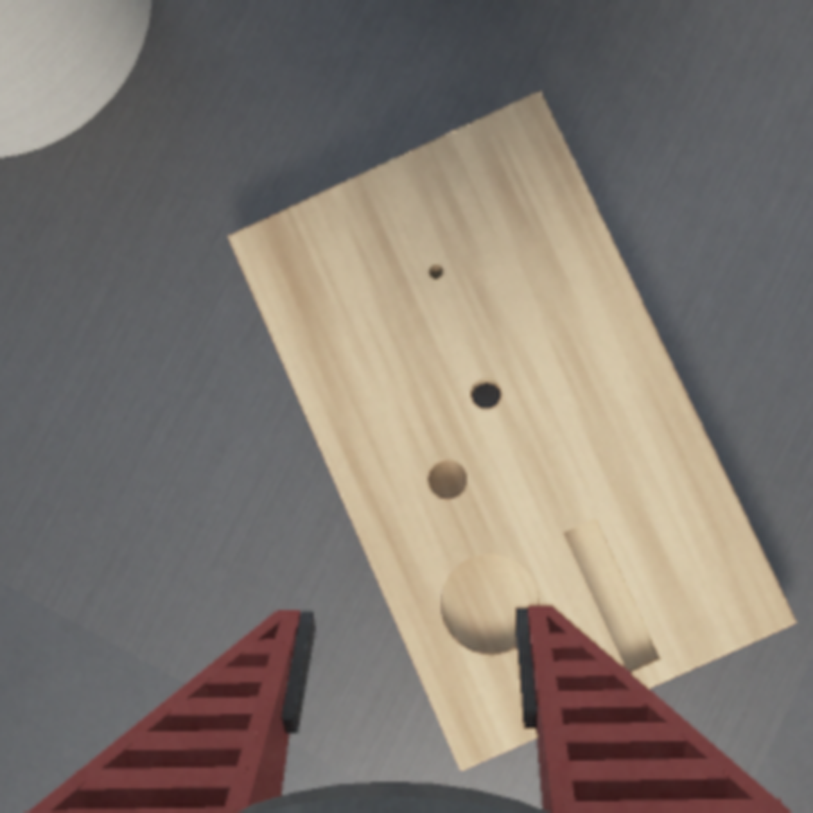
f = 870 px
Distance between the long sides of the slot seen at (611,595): 0.009 m
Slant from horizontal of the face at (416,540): 0°
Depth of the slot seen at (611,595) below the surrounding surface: 0.004 m
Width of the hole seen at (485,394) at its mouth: 0.008 m
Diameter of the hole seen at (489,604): 0.025 m
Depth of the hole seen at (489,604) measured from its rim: 0.004 m
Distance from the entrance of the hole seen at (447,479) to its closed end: 0.007 m
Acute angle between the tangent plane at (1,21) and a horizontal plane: 88°
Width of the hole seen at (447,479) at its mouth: 0.010 m
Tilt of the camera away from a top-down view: 8°
